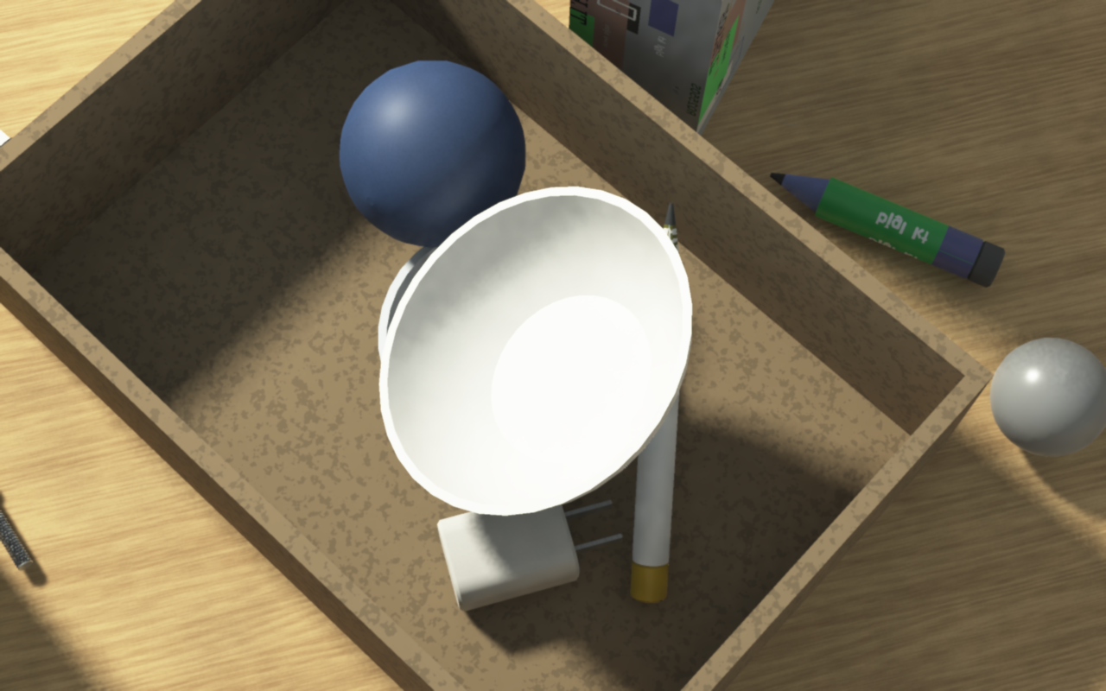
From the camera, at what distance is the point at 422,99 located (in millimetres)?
609

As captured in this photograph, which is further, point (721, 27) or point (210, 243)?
point (210, 243)

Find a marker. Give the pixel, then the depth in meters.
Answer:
(897, 227), 0.670 meters

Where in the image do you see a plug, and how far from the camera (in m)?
(512, 553), 0.612 m

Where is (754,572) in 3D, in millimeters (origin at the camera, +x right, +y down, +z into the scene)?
(72, 81, 634)

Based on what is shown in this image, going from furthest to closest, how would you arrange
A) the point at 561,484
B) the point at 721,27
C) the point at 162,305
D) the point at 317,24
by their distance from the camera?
the point at 317,24, the point at 162,305, the point at 721,27, the point at 561,484

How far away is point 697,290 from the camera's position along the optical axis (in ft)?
2.208

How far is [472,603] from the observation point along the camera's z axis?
612 millimetres

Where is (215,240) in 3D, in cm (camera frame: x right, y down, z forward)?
(-12.8, -4.0, 67.7)

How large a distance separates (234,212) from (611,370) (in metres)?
0.175

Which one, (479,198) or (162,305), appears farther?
(162,305)

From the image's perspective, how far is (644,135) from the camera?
0.632 metres

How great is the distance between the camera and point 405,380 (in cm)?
60.9

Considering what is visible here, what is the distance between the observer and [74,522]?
63.9 centimetres

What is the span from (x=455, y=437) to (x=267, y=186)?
0.474 feet

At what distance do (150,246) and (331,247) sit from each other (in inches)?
2.69

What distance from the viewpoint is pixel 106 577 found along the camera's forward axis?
632mm

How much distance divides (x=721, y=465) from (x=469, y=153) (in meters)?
0.147

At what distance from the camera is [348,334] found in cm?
66.4
